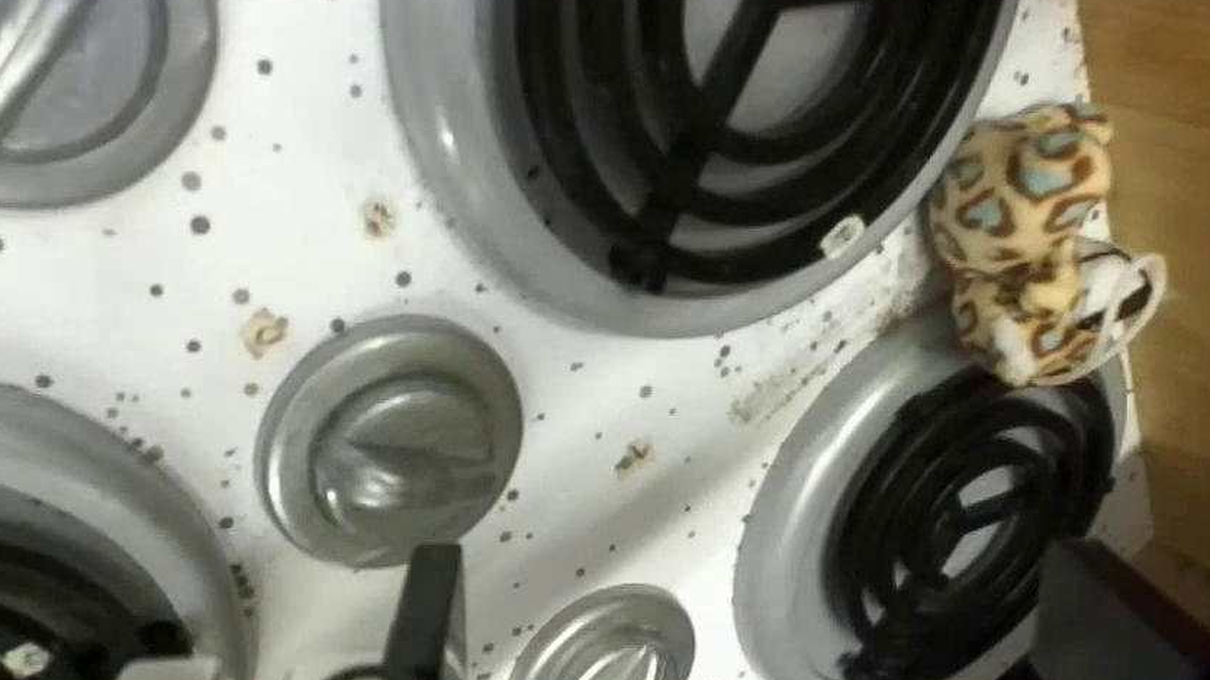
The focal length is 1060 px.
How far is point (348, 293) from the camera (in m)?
0.18
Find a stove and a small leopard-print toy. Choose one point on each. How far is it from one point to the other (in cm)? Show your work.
Stove: pixel (575, 412), depth ~ 22.1 cm
Small leopard-print toy: pixel (1026, 238), depth ~ 21.5 cm
Gap in the image plane ~ 9.8 cm
Depth gap = 22.1 - 21.5 = 0.6 cm
Total distance = sqrt(gap in the image plane**2 + depth gap**2) = sqrt(9.8**2 + 0.6**2) = 9.8 cm
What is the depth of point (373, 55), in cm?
16.6
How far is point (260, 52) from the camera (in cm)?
15.8
